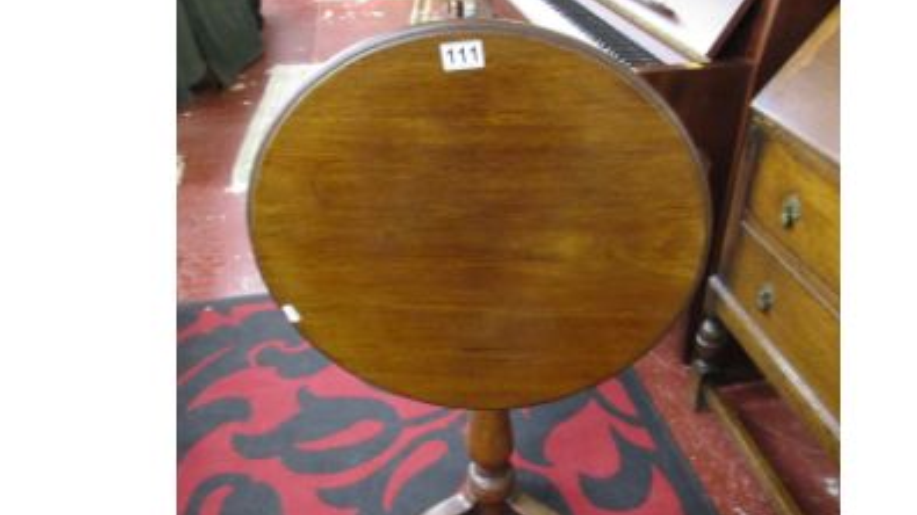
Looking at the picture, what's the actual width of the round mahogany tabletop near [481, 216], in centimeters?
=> Around 51.7 cm across.
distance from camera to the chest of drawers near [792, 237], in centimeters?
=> 125.8 cm from the camera.
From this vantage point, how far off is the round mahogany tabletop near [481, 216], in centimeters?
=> Roughly 88.8 cm from the viewpoint.
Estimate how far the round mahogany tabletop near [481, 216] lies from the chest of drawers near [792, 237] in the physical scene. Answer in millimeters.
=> I'd say 608 mm.
